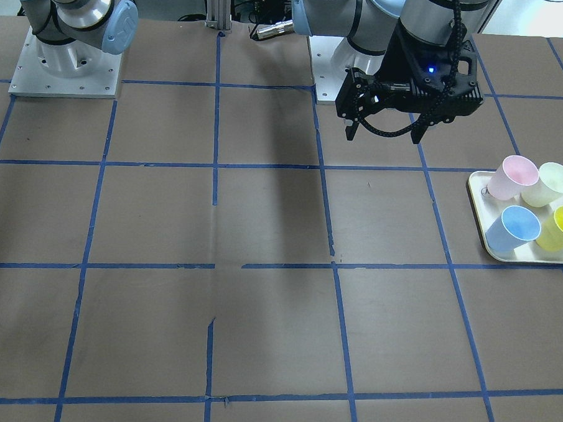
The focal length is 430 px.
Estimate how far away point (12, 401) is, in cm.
71.8
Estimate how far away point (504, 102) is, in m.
1.103
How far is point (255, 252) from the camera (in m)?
0.868
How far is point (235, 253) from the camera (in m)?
0.865
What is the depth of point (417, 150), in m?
1.018
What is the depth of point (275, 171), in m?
0.970
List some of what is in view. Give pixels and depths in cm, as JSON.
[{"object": "pink plastic cup", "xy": [515, 173], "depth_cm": 94.3}]
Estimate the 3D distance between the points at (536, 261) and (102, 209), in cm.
89.7
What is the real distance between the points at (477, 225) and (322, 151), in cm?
36.5
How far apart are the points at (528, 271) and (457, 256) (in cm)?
14.0
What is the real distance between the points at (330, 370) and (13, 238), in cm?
66.0
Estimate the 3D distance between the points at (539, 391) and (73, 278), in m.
0.871
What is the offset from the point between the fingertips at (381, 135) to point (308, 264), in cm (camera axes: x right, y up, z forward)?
-6.5, -21.6, 26.0
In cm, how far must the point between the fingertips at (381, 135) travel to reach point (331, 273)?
34.8
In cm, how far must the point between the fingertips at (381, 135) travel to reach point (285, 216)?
34.9
